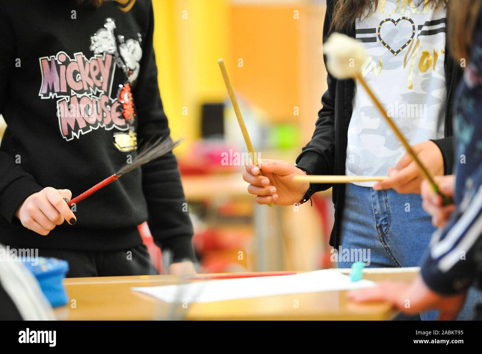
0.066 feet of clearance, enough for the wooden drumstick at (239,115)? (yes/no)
Yes.
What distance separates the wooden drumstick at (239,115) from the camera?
~4.9 feet.
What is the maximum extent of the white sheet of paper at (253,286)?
~1.2 feet.
